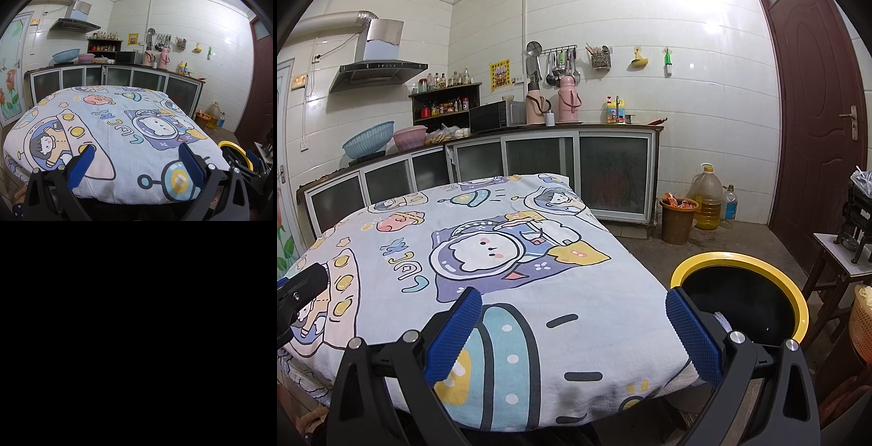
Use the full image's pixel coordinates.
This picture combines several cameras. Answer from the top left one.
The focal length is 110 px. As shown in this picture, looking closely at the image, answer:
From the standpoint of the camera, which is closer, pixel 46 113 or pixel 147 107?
pixel 46 113

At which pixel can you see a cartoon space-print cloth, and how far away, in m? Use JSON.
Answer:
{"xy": [119, 122], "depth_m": 0.365}

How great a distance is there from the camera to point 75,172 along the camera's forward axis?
0.063m

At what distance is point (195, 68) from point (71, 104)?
1.948 metres

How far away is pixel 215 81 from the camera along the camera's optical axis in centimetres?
144.8

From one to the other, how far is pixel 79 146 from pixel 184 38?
85.98 inches

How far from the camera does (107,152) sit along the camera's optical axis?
23.0cm

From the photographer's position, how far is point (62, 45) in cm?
128.0

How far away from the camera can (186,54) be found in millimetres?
1531

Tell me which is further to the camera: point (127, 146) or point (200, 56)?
point (200, 56)

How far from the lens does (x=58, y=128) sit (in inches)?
10.52

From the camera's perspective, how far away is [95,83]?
184.4cm

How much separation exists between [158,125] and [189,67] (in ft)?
5.759

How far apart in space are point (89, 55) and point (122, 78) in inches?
30.39

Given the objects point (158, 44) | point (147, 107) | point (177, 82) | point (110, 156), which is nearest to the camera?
point (110, 156)

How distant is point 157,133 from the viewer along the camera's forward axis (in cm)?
34.2

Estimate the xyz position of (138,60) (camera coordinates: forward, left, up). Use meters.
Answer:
(1.782, -0.043, 1.062)

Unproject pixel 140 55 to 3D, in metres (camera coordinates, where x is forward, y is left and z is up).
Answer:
(1.767, -0.076, 1.167)
